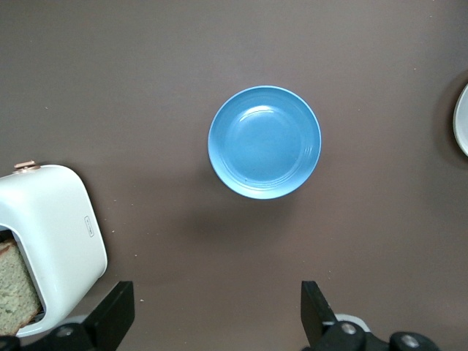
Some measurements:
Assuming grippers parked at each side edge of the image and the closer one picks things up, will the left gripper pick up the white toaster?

yes

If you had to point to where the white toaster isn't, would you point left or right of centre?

right

